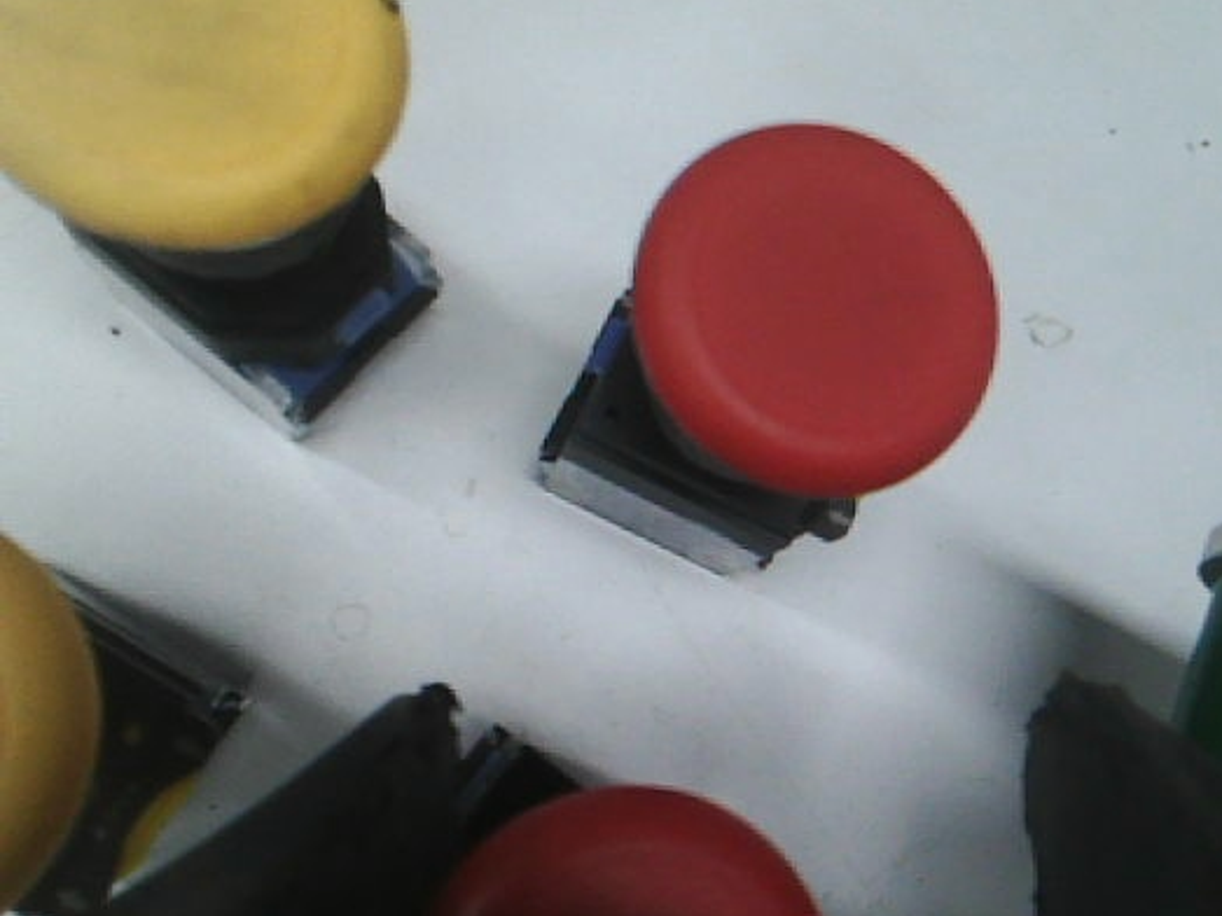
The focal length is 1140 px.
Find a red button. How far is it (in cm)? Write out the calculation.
Location: (818, 295)
Opposite edges: (815, 127), (815, 494)
Apparent size = 494 - 127 = 367 px
Physical size ~ 3.8 cm
Depth = focal length * physical size / apparent size = 1140 * 3.8 / 367 = 11.8 cm
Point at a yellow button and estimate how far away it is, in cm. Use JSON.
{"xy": [178, 120], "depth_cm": 10.0}
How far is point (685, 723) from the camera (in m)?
0.178
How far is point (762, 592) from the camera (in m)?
0.185
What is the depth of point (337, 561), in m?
0.169
